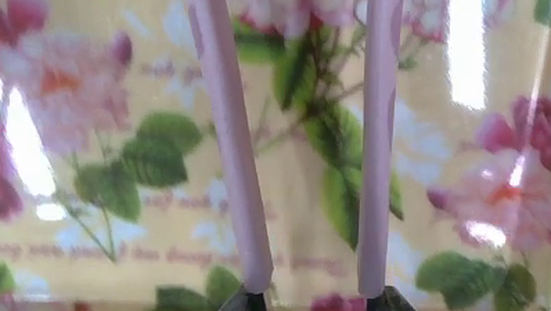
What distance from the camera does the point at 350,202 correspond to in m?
0.16

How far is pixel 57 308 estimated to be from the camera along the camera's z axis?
176 millimetres

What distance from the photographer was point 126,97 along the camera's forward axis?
156 millimetres

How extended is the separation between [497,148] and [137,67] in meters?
0.10

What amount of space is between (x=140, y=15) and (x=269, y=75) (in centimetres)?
3.3

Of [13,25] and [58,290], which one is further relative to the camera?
[58,290]

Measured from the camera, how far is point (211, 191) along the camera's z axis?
0.537 ft

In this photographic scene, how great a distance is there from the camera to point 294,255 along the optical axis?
169 millimetres

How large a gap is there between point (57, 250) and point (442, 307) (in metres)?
0.11

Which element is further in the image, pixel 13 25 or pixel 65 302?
pixel 65 302

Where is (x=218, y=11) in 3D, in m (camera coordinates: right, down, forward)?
(-0.010, -0.026, 0.113)

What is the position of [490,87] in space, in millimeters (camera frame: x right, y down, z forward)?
(55, -17, 151)

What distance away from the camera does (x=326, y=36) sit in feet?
0.49

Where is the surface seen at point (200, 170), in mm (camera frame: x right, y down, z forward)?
(-19, 4, 162)

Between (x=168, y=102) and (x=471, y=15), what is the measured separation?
0.08m

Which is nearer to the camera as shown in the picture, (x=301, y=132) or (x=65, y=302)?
(x=301, y=132)

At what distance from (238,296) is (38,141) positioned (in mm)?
69

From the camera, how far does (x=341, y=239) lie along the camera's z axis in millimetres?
166

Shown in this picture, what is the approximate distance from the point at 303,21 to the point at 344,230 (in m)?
0.06

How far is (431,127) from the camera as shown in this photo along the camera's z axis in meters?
0.15

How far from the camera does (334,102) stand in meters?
0.15
